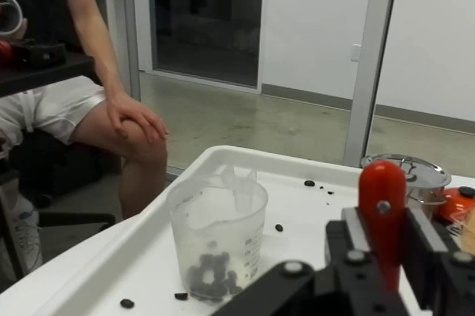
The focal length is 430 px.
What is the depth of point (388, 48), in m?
2.846
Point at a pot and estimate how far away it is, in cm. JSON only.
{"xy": [428, 178], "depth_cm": 46.7}
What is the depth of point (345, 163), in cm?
178.7
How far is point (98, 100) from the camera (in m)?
1.118
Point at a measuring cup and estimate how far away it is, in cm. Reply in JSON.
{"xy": [216, 202], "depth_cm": 39.5}
